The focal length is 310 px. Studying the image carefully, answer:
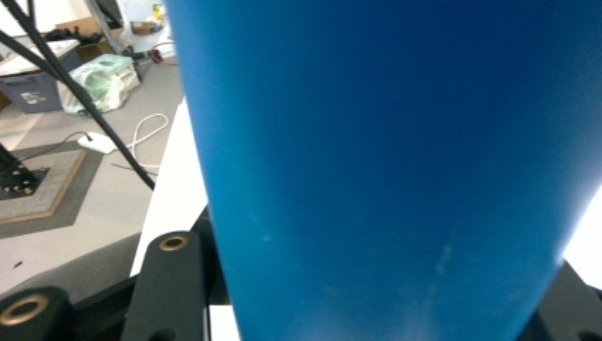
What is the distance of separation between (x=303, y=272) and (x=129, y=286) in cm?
5.1

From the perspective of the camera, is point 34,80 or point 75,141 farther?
point 34,80

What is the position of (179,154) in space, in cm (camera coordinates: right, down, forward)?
(-16.4, -2.1, 41.9)

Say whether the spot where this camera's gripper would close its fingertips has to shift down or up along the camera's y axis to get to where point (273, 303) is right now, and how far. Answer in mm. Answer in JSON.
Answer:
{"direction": "down", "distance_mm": 21}

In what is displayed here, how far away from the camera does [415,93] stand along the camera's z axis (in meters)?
0.038

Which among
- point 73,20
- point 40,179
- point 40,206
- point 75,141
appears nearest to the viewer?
point 40,206

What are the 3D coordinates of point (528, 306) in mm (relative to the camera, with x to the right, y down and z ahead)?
(46, 27, 61)

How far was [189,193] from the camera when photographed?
36.1cm

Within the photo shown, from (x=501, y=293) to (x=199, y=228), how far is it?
0.079m

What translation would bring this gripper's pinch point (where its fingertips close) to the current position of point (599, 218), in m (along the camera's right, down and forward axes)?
(0.273, 0.039, 0.177)

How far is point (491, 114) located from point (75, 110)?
2305 mm

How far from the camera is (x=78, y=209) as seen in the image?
4.245 ft

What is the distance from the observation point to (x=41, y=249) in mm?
1160

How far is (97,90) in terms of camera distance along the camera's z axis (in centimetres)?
189.5

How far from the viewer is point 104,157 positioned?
1.545 metres

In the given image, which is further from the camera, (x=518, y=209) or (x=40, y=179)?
(x=40, y=179)

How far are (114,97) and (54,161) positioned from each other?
546mm

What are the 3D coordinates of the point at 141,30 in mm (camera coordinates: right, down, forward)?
(-1341, -1173, 2581)

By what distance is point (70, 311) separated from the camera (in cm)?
6.8

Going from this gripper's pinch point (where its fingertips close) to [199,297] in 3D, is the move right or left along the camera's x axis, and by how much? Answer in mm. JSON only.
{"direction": "left", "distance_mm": 31}

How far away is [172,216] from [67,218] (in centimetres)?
124.6

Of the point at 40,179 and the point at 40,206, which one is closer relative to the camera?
the point at 40,206

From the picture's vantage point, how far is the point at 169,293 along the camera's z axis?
0.218 ft

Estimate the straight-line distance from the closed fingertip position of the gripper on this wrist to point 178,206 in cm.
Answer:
28.0

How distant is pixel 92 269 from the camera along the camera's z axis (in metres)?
0.378

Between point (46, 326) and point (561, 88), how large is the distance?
0.305 feet

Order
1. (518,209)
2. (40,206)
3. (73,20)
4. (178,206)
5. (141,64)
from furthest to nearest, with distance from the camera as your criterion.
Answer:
(73,20)
(141,64)
(40,206)
(178,206)
(518,209)
